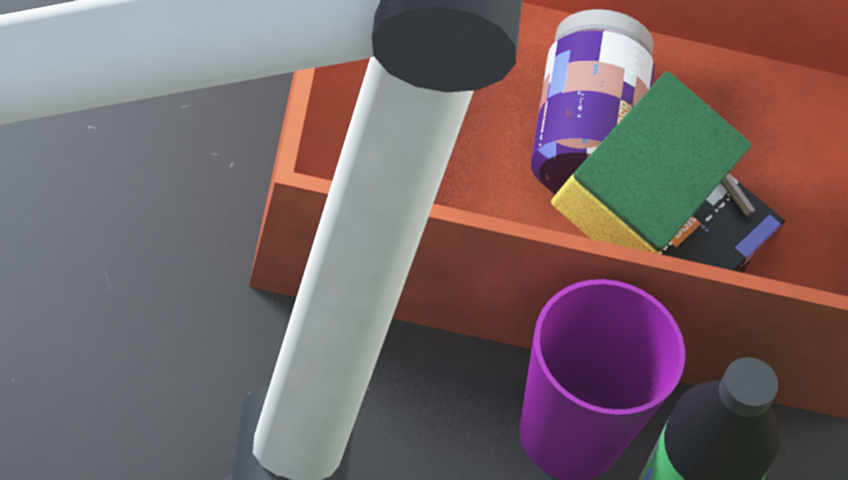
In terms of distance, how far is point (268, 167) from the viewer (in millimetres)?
2087

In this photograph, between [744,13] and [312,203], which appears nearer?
[312,203]

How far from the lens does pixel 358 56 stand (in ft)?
4.839

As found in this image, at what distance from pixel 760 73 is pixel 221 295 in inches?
15.60

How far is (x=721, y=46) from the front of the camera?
218.9 centimetres

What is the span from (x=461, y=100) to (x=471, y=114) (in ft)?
2.018

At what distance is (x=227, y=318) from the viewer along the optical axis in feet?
6.652

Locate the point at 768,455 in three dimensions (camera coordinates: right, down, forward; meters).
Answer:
(0.192, 0.120, 1.884)

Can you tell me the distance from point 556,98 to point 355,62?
0.453 feet

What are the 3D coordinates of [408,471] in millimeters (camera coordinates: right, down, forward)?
(-9, 136, 1995)

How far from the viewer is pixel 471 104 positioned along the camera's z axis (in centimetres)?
213.4

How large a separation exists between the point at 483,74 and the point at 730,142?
59.5 cm

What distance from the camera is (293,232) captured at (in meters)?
1.983

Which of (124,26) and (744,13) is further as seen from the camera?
(744,13)

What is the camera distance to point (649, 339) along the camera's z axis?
1973 mm

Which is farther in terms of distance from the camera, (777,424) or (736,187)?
(736,187)

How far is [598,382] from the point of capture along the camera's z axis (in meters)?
2.026
